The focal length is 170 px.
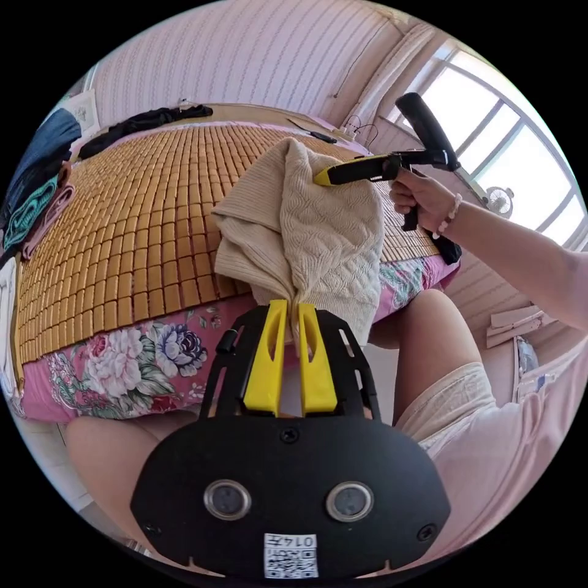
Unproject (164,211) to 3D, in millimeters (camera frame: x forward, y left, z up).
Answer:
(242, 248, 166)

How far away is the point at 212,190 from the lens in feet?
0.993

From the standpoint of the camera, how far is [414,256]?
0.465 meters

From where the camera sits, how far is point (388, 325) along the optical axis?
17.78 inches

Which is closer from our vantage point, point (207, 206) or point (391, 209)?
point (207, 206)

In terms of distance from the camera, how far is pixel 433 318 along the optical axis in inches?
12.70

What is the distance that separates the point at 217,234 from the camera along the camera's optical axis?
0.259m

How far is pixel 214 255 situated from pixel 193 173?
287 mm

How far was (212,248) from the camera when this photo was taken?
24.8cm

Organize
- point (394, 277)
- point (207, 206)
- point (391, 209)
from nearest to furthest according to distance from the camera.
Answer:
point (207, 206) → point (394, 277) → point (391, 209)

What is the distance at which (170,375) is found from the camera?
6.68 inches

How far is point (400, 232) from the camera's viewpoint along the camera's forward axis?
49.1 centimetres

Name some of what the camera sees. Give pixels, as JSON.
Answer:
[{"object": "window", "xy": [508, 159]}, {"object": "beige cardigan sweater", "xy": [318, 233]}, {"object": "bamboo mat", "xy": [141, 214]}]

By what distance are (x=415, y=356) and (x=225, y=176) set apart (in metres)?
0.607

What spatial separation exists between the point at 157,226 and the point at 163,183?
0.520ft

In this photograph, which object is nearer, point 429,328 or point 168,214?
point 168,214

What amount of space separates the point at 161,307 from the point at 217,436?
21.8cm

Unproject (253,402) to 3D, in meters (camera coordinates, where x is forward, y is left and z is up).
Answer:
(0.060, 0.017, -0.040)
